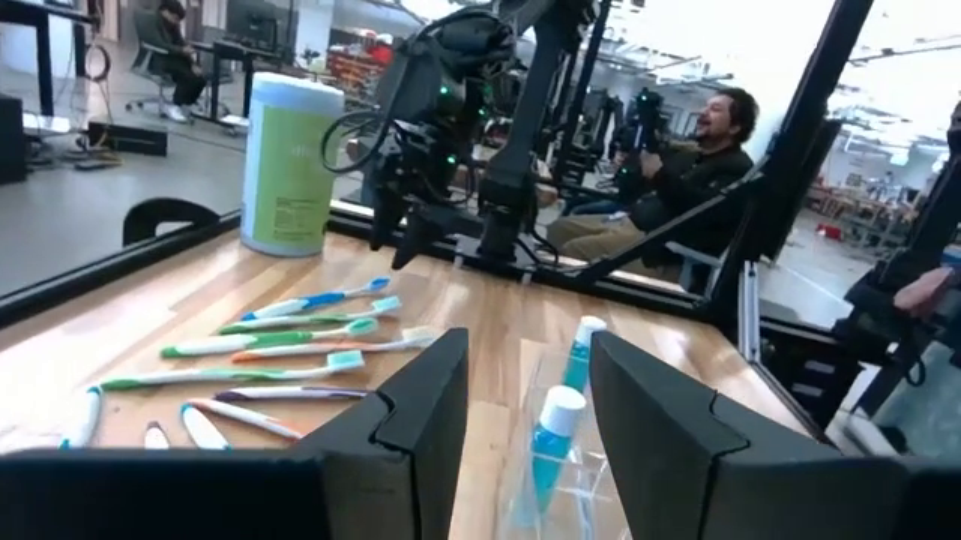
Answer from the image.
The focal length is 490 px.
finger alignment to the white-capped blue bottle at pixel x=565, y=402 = 4.5 cm right and 14.2 cm down
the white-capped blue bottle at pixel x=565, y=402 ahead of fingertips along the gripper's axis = 18.9 cm
